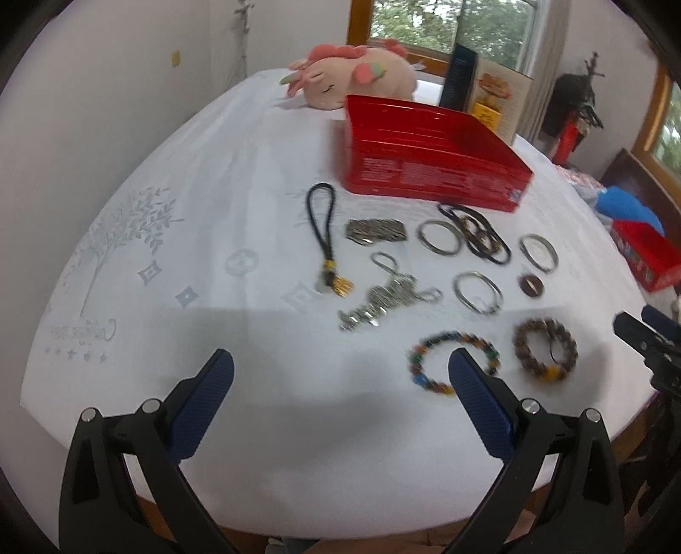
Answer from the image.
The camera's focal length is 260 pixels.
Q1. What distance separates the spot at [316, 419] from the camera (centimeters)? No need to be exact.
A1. 15 centimetres.

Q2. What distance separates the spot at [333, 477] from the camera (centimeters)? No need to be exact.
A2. 13 centimetres.

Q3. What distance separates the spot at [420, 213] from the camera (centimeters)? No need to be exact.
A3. 28 centimetres.

